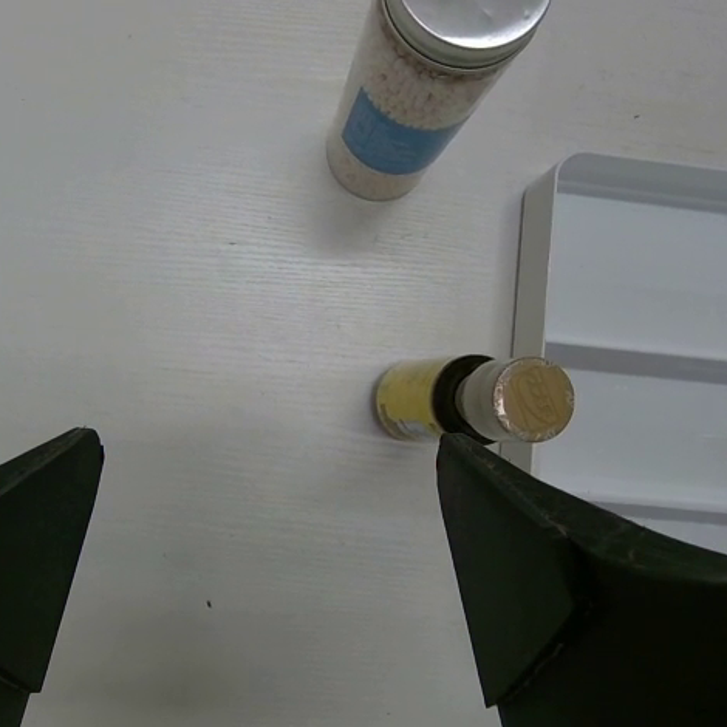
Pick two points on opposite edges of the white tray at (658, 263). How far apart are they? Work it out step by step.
Real size ≈ 19.4 cm
Edges: (645, 514), (674, 166)
Size in the image = √((674 - 645)² + (514 - 166)²) = 349 px
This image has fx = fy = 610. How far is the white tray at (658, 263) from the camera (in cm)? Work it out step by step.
Distance = focal length · real size / size in the image = 610 · 19.4 / 349 = 33.9 cm
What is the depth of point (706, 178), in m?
0.332
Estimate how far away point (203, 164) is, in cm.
34.2
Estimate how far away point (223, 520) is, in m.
0.333
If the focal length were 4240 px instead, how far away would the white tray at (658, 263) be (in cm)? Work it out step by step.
Distance = focal length · real size / size in the image = 4240 · 19.4 / 349 = 235.7 cm
